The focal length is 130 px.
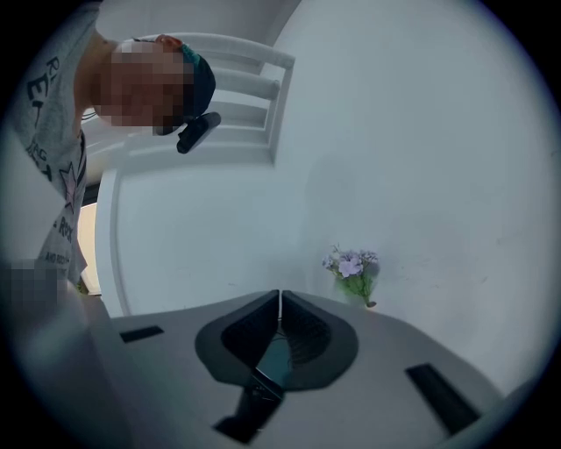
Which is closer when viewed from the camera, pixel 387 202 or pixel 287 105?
pixel 387 202

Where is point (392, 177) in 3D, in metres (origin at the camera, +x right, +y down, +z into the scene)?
(0.279, -0.118, 0.268)

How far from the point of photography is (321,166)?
47.9 cm

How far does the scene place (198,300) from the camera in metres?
0.495

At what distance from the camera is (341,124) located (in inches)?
14.21

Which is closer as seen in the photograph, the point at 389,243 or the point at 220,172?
the point at 389,243

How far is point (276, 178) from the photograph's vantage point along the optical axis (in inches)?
32.62

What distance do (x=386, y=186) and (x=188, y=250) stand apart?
0.776 m

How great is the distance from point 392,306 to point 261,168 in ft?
3.017

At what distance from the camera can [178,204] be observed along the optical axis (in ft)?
1.800

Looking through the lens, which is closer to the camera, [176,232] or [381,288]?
[381,288]

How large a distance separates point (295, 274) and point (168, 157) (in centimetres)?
99.4

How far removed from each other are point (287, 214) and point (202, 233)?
18.24 inches

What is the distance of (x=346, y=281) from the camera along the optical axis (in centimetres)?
34.5

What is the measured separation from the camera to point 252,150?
0.816 metres

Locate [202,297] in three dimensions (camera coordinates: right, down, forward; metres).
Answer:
(-0.362, 0.336, 0.508)

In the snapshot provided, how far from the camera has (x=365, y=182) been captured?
0.335m
